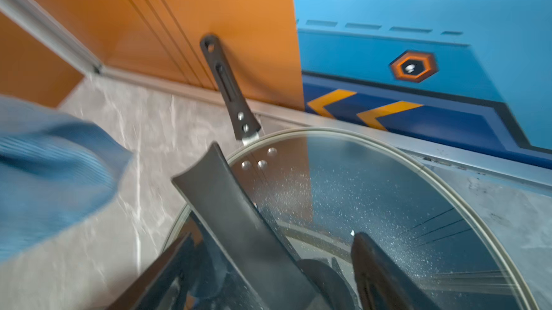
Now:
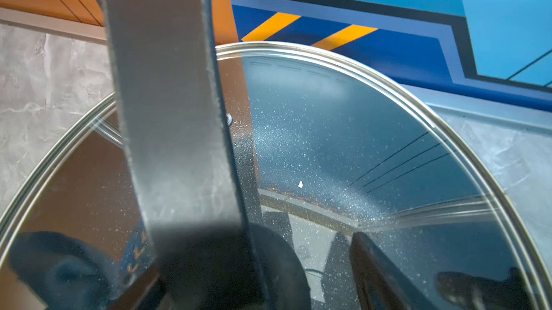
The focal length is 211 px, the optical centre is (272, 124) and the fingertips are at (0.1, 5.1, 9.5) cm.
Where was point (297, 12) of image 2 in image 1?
[354, 90]
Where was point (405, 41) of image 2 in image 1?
[451, 115]
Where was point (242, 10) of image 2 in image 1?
[309, 86]
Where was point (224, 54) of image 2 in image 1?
[292, 134]
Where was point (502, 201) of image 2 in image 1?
[518, 278]
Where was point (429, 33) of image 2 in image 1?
[474, 111]
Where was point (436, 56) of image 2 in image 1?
[484, 129]
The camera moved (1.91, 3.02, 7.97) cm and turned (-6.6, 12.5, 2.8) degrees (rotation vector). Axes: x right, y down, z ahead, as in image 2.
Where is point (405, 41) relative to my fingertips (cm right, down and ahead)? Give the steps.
Same point in image 1: (451, 115)
Lens distortion: small, but non-square pixels can throw off triangulation
Depth by eye ≈ 22.9 cm
Right of the camera ≈ 14.4 cm
Down from the camera ≈ -8.4 cm
From the fingertips = (right, down, depth) - fingertips = (14.4, -8.4, 22.9) - (0.1, 5.1, 9.5) = (14.3, -13.5, 13.4) cm
Between the fingers? no
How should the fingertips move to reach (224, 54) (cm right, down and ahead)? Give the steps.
Same point in image 1: (292, 134)
Lens distortion: small, but non-square pixels can throw off triangulation
Depth by eye ≈ 17.6 cm
Right of the camera ≈ -4.0 cm
Down from the camera ≈ -5.4 cm
From the fingertips = (right, down, depth) - fingertips = (-4.0, -5.4, 17.6) - (0.1, 5.1, 9.5) = (-4.1, -10.5, 8.1) cm
Between the fingers? no
